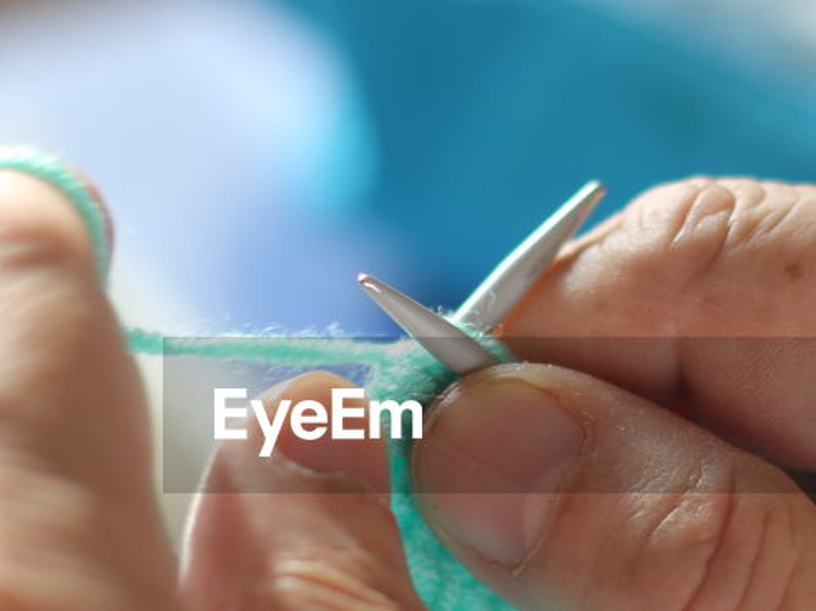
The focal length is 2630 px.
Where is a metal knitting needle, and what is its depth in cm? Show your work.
Pixel: (487, 291)
Opposite edges: (416, 341), (605, 193)
Apparent span = √((605 - 416)² + (341 - 193)²) = 240 px
True span ≈ 2.3 cm
Depth = focal length × true span / apparent span = 2630 × 2.3 / 240 = 25.2 cm
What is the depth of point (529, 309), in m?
0.26
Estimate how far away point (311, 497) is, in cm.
22.8
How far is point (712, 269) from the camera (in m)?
0.25
